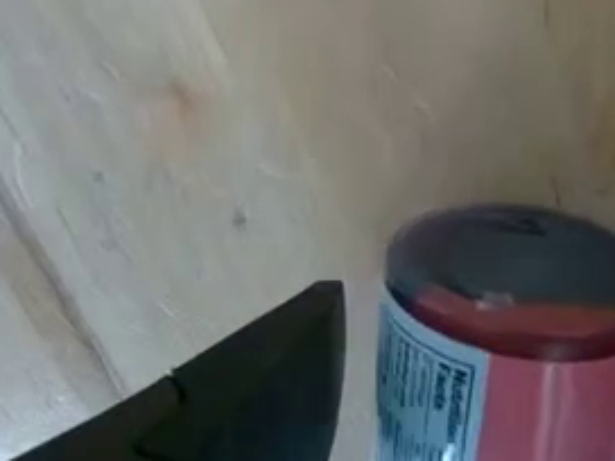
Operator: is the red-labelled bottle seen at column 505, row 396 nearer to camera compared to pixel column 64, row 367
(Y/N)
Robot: Y
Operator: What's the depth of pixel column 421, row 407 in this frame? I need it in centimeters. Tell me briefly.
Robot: Somewhere near 8.6 centimeters.
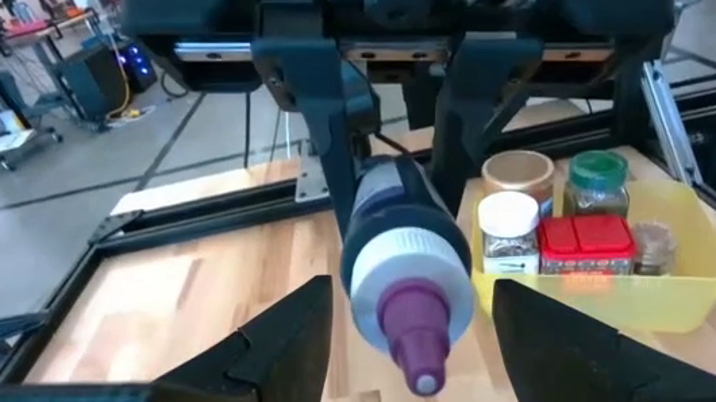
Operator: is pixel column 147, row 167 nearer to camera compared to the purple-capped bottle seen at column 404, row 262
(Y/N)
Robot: N
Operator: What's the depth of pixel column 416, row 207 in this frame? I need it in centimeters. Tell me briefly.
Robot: Somewhere near 11.1 centimeters.
